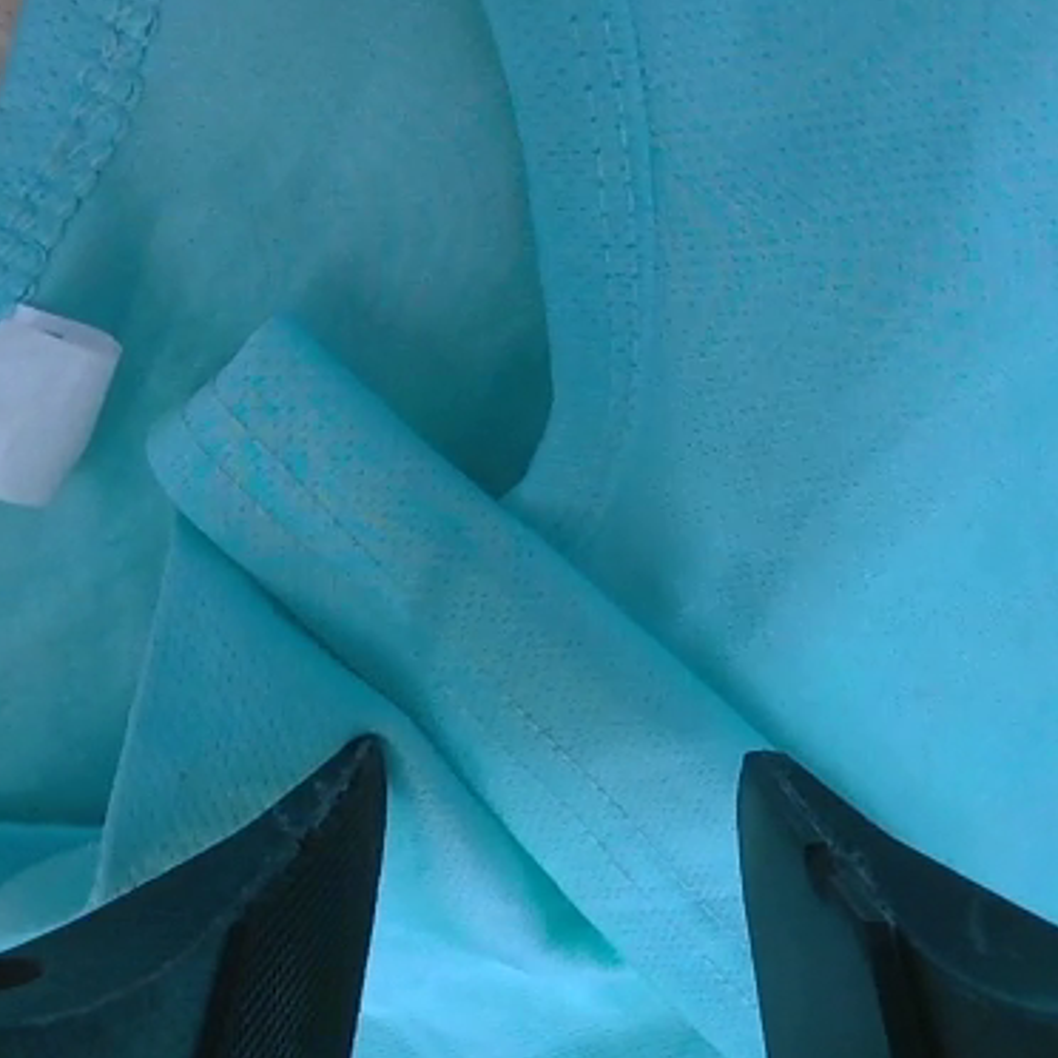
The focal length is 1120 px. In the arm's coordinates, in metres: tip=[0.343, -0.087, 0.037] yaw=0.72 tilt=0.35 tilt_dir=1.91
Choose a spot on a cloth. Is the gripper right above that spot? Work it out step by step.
Cloth: pixel (937, 371)
Where the gripper would land: (560, 727)
Error right in the picture: about 0.054 m
Error up in the picture: about 0.045 m
Picture right, in the arm's axes = (cos(yaw), sin(yaw)) = (cos(0.72), sin(0.72)) = (0.752, 0.659)
Picture up, in the arm's axes = (-sin(yaw), cos(yaw)) = (-0.659, 0.752)
Move = error right * picture right + error up * picture up = 0.054 * (0.752, 0.659) + 0.045 * (-0.659, 0.752) = (0.011, 0.069) m
Goal = tip + move = (0.343, -0.087) + (0.011, 0.069) = (0.354, -0.018) m
Distance to move = sqrt(0.011^2 + 0.069^2) = 0.070 m
Lined up (within 0.02 m)? 0.070 >= 0.02, so no
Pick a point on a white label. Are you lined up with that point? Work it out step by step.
White label: pixel (12, 433)
Where the gripper would land: (560, 727)
Error right in the picture: about -0.062 m
Error up in the picture: about 0.048 m
Picture right, in the arm's axes = (cos(yaw), sin(yaw)) = (cos(0.72), sin(0.72)) = (0.752, 0.659)
Picture up, in the arm's axes = (-sin(yaw), cos(yaw)) = (-0.659, 0.752)
Move = error right * picture right + error up * picture up = -0.062 * (0.752, 0.659) + 0.048 * (-0.659, 0.752) = (-0.078, -0.005) m
Goal = tip + move = (0.343, -0.087) + (-0.078, -0.005) = (0.265, -0.092) m
Distance to move = sqrt((-0.078)^2 + (-0.005)^2) = 0.078 m
Lined up (within 0.02 m)? 0.078 >= 0.02, so no
